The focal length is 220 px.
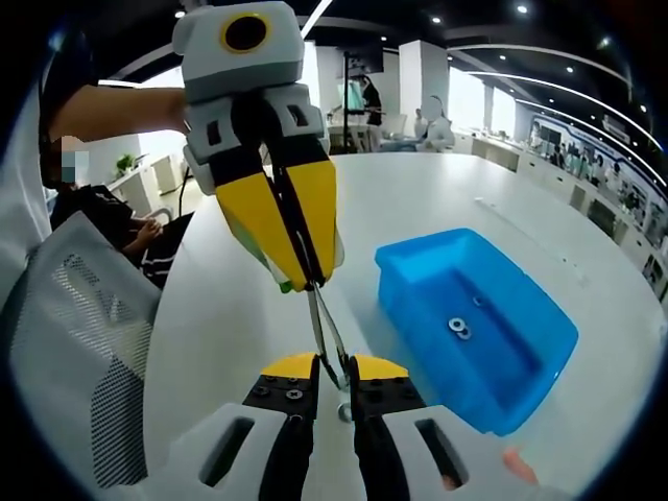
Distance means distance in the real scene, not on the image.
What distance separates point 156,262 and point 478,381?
846 mm

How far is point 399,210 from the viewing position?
1.157 ft

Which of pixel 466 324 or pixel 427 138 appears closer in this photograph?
pixel 466 324

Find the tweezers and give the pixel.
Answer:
[325,329]

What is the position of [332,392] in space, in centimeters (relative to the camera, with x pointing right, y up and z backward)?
(-0.3, -9.6, -13.4)

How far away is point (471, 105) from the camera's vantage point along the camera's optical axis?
327.9 cm

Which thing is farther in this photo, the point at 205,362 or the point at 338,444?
the point at 205,362

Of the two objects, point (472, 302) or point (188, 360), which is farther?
point (472, 302)

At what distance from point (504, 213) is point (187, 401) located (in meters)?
0.56

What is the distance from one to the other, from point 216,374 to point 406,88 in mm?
4572

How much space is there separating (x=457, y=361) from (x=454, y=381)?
0.058 ft

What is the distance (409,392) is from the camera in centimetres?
6.9

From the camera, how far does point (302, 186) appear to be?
0.275 feet

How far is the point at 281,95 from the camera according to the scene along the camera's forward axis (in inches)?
4.19

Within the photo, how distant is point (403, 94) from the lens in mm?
3218

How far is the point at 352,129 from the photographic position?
193.3cm

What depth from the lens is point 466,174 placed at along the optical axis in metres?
0.56

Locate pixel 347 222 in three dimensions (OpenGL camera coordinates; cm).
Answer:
(1.6, 4.9, -32.2)
